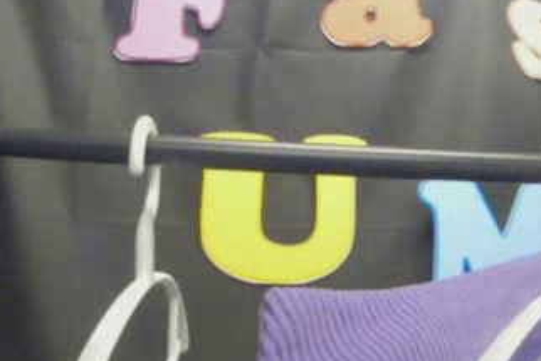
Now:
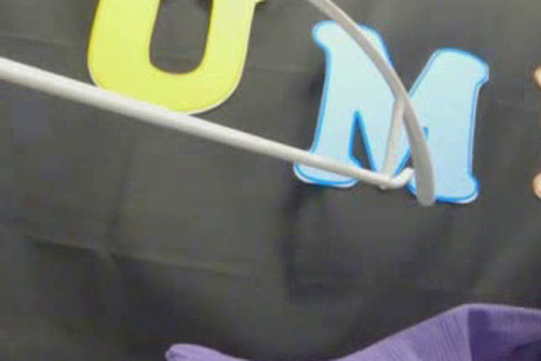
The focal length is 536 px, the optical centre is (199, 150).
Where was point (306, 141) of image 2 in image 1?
[414, 270]
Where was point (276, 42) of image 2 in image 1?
[382, 201]
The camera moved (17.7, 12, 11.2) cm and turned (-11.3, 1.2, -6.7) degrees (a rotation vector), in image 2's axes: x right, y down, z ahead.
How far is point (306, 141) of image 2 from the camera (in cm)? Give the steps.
In image 1: (414, 270)
Lens distortion: too large to triangulate
Estimated depth ~ 80.8 cm
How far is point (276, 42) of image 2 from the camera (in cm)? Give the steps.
In image 1: (382, 201)
Lens distortion: too large to triangulate
Estimated depth ~ 83.0 cm
